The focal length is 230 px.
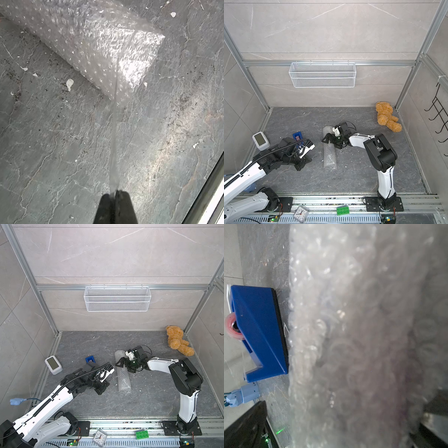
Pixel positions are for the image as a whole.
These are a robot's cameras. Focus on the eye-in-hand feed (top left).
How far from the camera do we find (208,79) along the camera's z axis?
0.968 feet

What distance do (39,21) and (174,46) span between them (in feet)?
0.553

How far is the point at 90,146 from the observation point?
0.850ft

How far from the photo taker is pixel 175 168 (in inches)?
10.92

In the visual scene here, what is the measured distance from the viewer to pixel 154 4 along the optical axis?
0.286 metres

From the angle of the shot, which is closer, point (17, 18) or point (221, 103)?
point (17, 18)

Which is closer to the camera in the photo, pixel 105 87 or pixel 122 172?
pixel 105 87

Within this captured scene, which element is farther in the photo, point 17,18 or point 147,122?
point 147,122

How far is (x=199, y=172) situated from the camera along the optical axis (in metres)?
0.283

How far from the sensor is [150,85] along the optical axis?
0.278 metres

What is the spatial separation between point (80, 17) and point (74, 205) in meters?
0.180

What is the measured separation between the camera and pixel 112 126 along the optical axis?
10.43 inches

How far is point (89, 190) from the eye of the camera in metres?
0.256

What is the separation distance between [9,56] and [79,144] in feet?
0.389

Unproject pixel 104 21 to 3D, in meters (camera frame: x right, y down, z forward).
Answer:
(-0.007, -0.081, 0.208)

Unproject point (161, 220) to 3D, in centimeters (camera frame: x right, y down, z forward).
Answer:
(5.6, 11.1, 26.9)

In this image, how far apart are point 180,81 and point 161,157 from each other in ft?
0.301
